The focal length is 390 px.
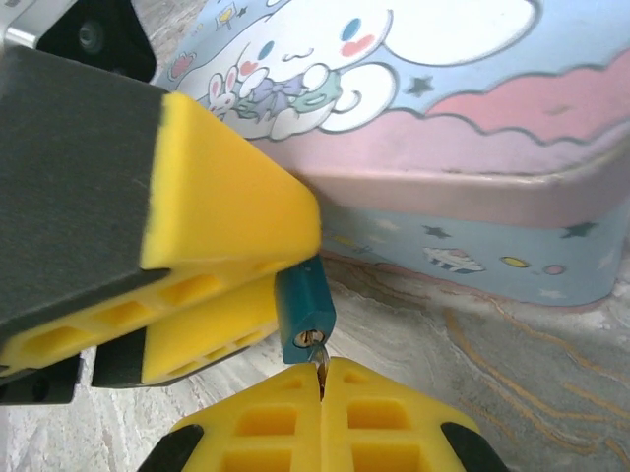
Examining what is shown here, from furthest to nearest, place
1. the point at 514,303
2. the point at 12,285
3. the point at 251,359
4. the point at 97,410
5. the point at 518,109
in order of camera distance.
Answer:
the point at 97,410
the point at 251,359
the point at 514,303
the point at 518,109
the point at 12,285

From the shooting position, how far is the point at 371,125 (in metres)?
0.083

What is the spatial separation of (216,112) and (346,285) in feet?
0.271

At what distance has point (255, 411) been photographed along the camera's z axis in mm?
71

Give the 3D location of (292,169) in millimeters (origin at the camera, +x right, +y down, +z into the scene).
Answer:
(-6, -16, 91)

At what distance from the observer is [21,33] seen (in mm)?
104

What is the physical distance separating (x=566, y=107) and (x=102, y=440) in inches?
9.29

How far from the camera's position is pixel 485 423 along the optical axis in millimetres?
111

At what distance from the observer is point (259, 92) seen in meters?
0.112

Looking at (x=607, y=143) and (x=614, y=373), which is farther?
(x=614, y=373)

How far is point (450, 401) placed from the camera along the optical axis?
0.118 metres

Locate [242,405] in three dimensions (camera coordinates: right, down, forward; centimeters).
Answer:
(-1.4, 3.2, 7.1)

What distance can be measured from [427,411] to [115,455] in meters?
0.183

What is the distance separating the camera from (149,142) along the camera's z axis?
61 millimetres

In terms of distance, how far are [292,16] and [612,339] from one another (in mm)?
132

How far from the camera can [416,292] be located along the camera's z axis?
14.0cm

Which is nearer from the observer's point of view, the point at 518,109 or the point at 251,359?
the point at 518,109
